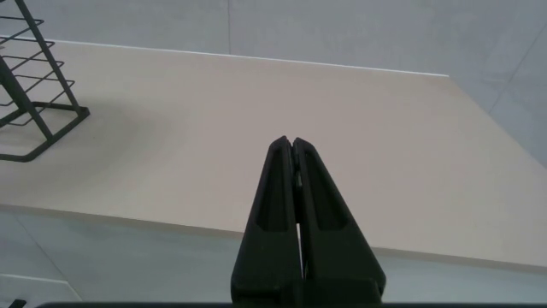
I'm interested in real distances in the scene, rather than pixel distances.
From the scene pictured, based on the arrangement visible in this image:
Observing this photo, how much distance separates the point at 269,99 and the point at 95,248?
392 mm

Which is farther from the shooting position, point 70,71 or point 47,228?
point 70,71

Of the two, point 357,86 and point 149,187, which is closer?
point 149,187

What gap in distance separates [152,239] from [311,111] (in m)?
0.351

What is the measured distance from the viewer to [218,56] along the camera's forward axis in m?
0.722

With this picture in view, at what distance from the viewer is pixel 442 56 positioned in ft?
2.415

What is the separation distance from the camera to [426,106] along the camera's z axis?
569mm

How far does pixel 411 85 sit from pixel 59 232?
2.372 ft

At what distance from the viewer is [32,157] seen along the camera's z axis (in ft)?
1.376

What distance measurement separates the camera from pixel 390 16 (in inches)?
26.96

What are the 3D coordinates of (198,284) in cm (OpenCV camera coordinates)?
(-12.0, 21.3, 45.6)

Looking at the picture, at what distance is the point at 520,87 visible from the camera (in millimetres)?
772

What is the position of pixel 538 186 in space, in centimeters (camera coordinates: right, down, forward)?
(40.9, 4.7, 41.7)

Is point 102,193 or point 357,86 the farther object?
point 357,86

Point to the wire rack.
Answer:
[35, 94]

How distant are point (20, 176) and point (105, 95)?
0.765ft

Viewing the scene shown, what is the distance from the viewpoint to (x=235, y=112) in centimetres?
52.7

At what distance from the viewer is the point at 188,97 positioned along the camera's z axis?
565 mm
